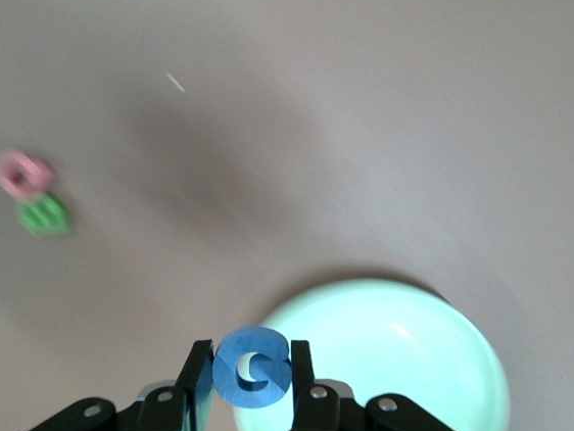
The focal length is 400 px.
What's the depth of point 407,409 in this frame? ~106 mm
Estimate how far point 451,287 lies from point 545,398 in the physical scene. ~123 mm
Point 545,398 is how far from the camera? ~316 mm
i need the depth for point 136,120 ~283 mm
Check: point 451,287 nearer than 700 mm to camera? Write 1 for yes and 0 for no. 1
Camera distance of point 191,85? ~278 mm
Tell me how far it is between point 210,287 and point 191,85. ~151 mm
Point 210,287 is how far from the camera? ~305 mm
